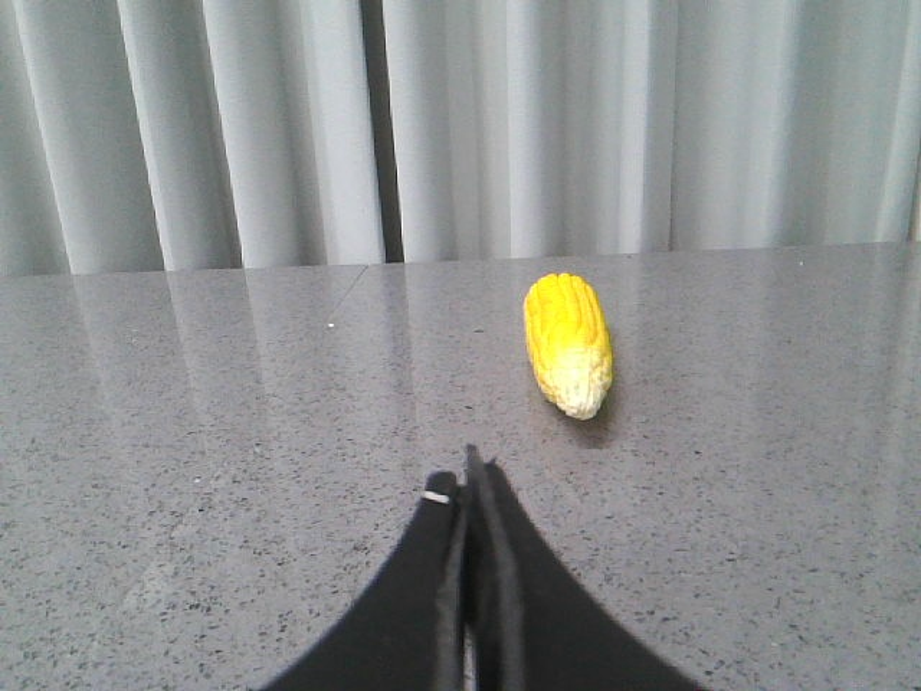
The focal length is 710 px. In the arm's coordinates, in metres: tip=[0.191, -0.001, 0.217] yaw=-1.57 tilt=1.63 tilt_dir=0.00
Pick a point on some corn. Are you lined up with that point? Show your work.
Corn: at (569, 344)
Going straight down, the gripper lands: below the picture
Gap right in the picture ~ 0.049 m
Gap up in the picture ~ 0.256 m
Picture right, in the arm's axes = (cos(yaw), sin(yaw)) = (cos(-1.57), sin(-1.57)) = (0.001, -1.000)
Picture up, in the arm's axes = (-sin(yaw), cos(yaw)) = (1.000, 0.001)
Move = gap right * picture right + gap up * picture up = 0.049 * (0.001, -1.000) + 0.256 * (1.000, 0.001) = (0.256, -0.049) m
Goal = tip + move = (0.191, -0.001) + (0.256, -0.049) = (0.447, -0.050) m
Length of the move = sqrt(0.256**2 + (-0.049)**2) = 0.261 m
Lined up (within 0.02 m)? 0.261 >= 0.02, so no
